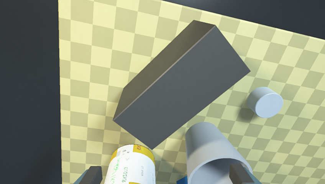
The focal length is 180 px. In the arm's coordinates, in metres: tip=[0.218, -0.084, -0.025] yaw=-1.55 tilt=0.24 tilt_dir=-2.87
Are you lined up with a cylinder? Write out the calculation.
Cylinder: pixel (265, 102)
Going straight down, the gripper lands at: (161, 121)
Offset right in the image ≈ 0.132 m
Offset up in the image ≈ -0.017 m (measured in the arm's xy plane; from this camera angle, the point appears above the landing spot)
Image right, in the arm's axes = (cos(yaw), sin(yaw)) = (cos(-1.55), sin(-1.55)) = (0.021, -1.000)
Image up, in the arm's axes = (-sin(yaw), cos(yaw)) = (1.000, 0.021)
Move = offset right · image right + offset up · image up = 0.132 · (0.021, -1.000) + (-0.017) · (1.000, 0.021) = (-0.014, -0.132) m
Goal = tip + move = (0.218, -0.084) + (-0.014, -0.132) = (0.204, -0.216) m
Distance to move = √((-0.014)² + (-0.132)²) = 0.133 m
Lined up (within 0.02 m)? 0.133 ≥ 0.02, so no
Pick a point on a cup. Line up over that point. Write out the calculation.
Cup: pixel (207, 149)
Going straight down, the gripper lands at: (161, 121)
Offset right in the image ≈ 0.050 m
Offset up in the image ≈ -0.049 m
Image right, in the arm's axes = (cos(yaw), sin(yaw)) = (cos(-1.55), sin(-1.55)) = (0.021, -1.000)
Image up, in the arm's axes = (-sin(yaw), cos(yaw)) = (1.000, 0.021)
Move = offset right · image right + offset up · image up = 0.050 · (0.021, -1.000) + (-0.049) · (1.000, 0.021) = (-0.048, -0.051) m
Goal = tip + move = (0.218, -0.084) + (-0.048, -0.051) = (0.170, -0.135) m
Distance to move = √((-0.048)² + (-0.051)²) = 0.070 m
Lined up to begin with (within 0.02 m)? 0.070 ≥ 0.02, so no
